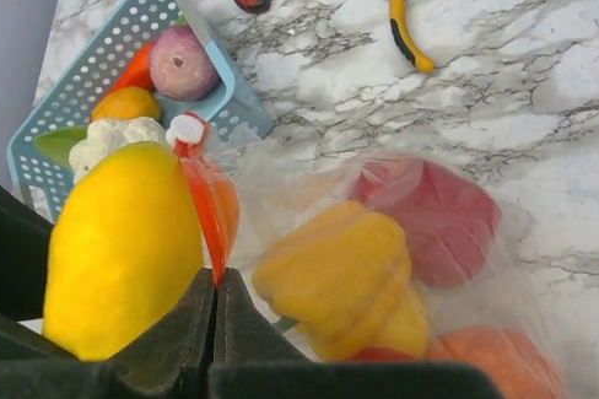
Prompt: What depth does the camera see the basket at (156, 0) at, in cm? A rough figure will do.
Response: approx. 51 cm

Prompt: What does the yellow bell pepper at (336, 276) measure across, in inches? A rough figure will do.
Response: approx. 3 in

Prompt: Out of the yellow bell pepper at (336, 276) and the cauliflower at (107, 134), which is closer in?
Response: the yellow bell pepper

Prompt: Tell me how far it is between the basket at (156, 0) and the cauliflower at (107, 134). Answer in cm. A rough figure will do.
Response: approx. 16 cm

